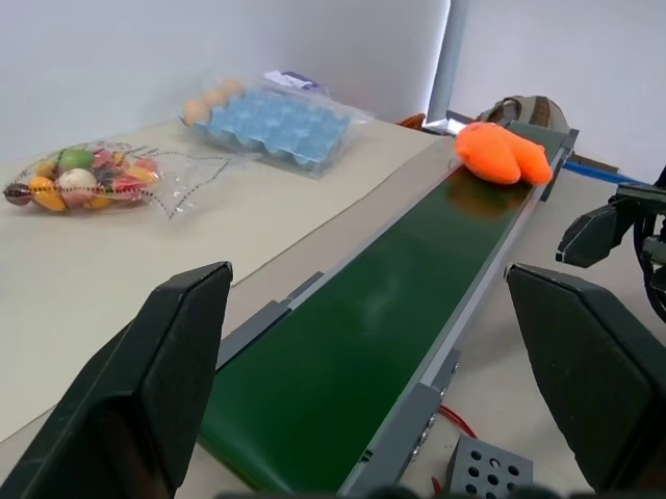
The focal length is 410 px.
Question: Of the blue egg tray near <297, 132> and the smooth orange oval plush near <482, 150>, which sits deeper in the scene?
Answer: Farther: the blue egg tray

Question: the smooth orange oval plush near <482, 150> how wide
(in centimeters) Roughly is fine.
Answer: Looks like 4 cm.

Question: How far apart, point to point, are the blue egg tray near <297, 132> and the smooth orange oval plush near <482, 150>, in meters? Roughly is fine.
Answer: ~0.28 m

